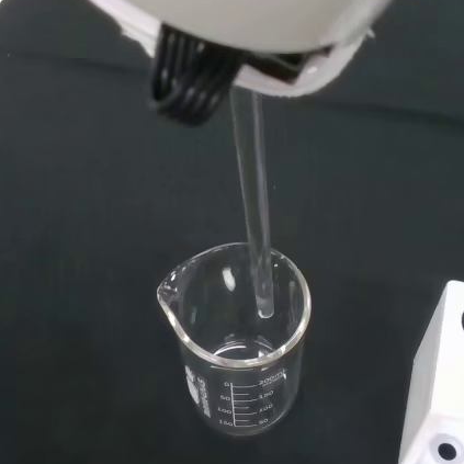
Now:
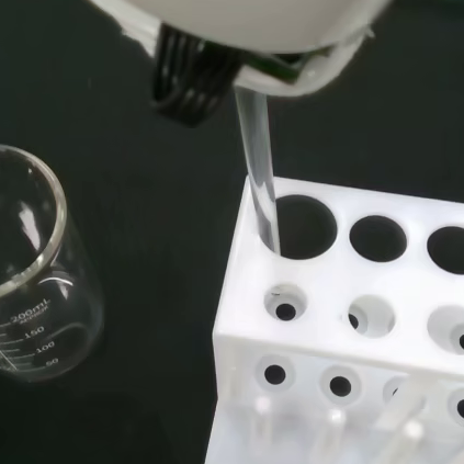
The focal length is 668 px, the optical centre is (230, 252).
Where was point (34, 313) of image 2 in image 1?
[274, 378]
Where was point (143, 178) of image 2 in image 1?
[322, 271]
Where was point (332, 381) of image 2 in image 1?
out of view
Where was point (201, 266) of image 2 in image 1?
[376, 350]
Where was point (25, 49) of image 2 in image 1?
[220, 158]
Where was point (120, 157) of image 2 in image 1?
[302, 252]
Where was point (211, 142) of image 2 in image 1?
[379, 244]
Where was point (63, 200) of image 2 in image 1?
[308, 291]
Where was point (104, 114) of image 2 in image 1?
[287, 215]
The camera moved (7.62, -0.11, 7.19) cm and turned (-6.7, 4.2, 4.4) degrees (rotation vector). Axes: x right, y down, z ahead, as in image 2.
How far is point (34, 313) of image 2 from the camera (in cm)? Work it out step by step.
Match in image 1: (274, 378)
Lens distortion: small
Corrected for the turn = (274, 378) rotated by (6.7, -4.2, -4.4) degrees = (231, 297)
Parallax in x = 231 - 34 = 197 px
Pixels from centre = 231 - 230 = 1 px
Depth = (focal length * move right - pixels from centre * move ahead) / parallax = (668 * 7.62 - 1 * 7.19) / 197 = (5090.16 - 7.19) / 197 = 5082.97 / 197 = 25.8 cm
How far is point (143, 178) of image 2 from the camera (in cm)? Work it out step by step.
Match in image 1: (322, 271)
Lens distortion: small
Corrected for the turn = (322, 271) rotated by (6.7, -4.2, -4.4) degrees = (271, 188)
Parallax in x = 271 - 143 = 128 px
Pixels from centre = 271 - 230 = 41 px
Depth = (focal length * move right - pixels from centre * move ahead) / parallax = (668 * 7.62 - 41 * 7.19) / 128 = (5090.16 - 294.79) / 128 = 4795.37 / 128 = 37.5 cm
